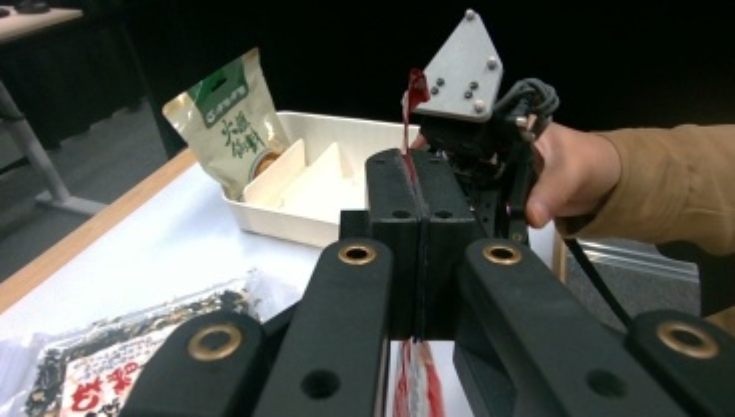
the spot at <333, 75> camera range:
1047 mm
the spot at <251, 71> depth (from camera):
483 mm
depth order the spot at <619, 109> vs the spot at <721, 249> - farther:
the spot at <619, 109>
